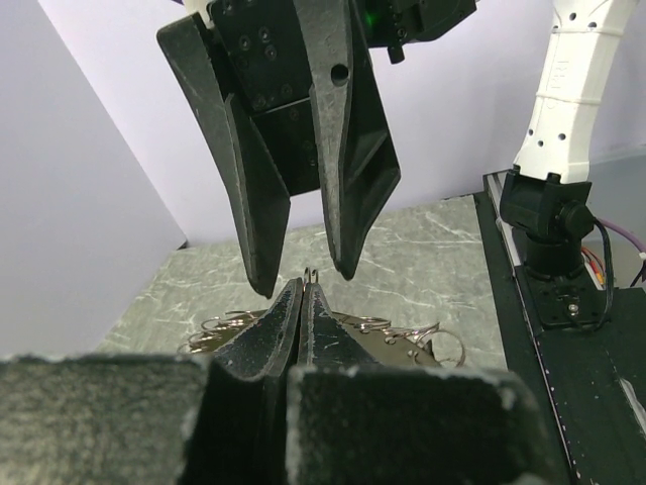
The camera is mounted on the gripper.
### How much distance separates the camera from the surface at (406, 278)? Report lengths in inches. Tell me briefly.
The z-distance from the camera to the surface at (406, 278) is 24.0 inches.

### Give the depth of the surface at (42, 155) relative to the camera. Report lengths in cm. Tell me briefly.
From the lens, the surface at (42, 155) is about 69.5 centimetres away.

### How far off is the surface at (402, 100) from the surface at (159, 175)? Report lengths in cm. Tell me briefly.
A string stretched from the surface at (159, 175) to the surface at (402, 100) would measure 56.2 centimetres.

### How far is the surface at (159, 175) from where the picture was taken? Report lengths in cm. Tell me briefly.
From the viewpoint of this photo, the surface at (159, 175) is 90.5 centimetres away.

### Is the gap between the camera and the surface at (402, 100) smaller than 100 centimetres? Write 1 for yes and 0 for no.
1

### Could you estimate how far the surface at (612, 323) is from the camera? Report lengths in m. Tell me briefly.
The distance between the lens and the surface at (612, 323) is 0.431 metres.

